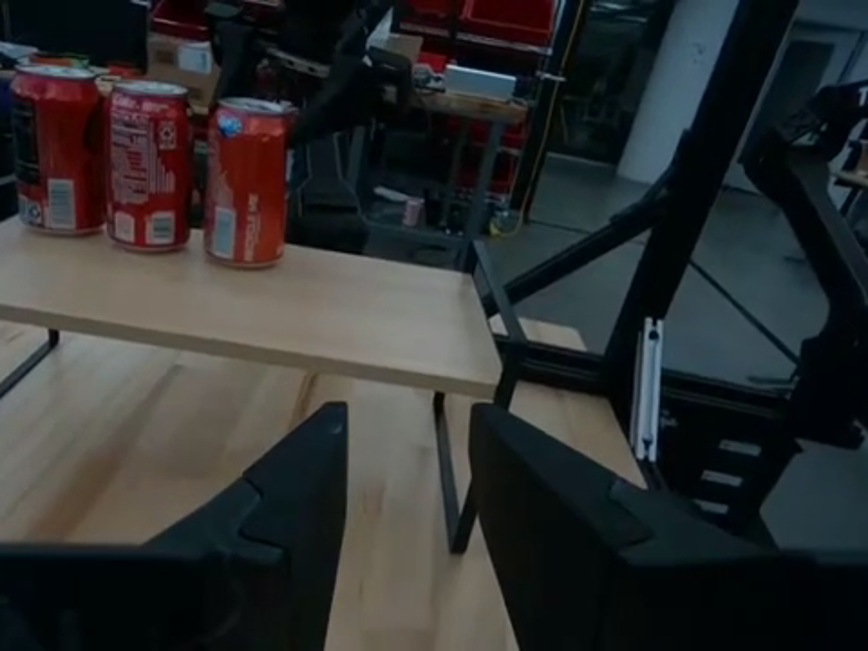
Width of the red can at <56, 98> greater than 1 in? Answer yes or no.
yes
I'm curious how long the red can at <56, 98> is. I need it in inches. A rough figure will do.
5 in
